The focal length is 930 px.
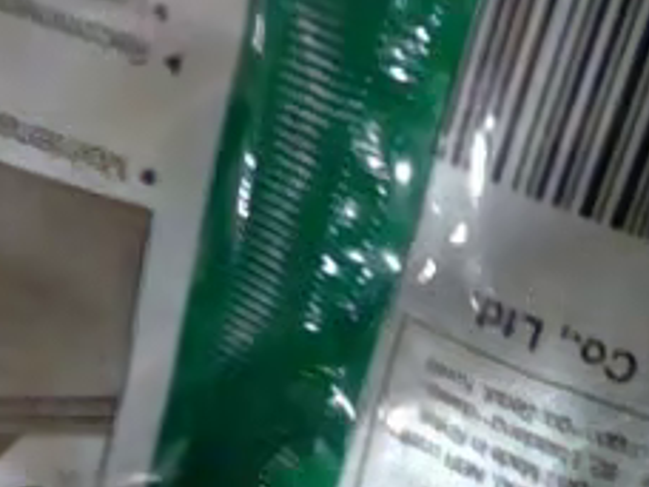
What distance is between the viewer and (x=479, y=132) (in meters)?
0.083

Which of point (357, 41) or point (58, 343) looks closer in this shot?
point (357, 41)

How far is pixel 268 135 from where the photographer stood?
0.298 ft

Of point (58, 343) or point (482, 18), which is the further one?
point (58, 343)

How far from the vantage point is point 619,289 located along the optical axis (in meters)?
0.083

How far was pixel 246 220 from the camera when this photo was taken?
0.094 meters

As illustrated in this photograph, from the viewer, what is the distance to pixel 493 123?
0.082 metres

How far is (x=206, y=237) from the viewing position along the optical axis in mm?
97

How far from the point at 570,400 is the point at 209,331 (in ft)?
0.124

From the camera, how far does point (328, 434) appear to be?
0.097 m

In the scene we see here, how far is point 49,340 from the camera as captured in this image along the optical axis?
107mm

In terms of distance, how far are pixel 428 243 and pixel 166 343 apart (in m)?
0.032

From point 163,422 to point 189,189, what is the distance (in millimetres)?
27

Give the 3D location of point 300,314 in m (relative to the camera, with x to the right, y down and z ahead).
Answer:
(-0.002, 0.007, 0.095)

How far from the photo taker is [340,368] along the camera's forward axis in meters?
0.095

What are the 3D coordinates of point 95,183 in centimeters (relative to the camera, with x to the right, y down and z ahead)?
(-2.3, -0.6, 9.9)

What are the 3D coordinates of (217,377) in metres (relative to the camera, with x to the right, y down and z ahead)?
(-0.011, 0.014, 0.101)

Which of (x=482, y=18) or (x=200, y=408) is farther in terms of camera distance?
(x=200, y=408)
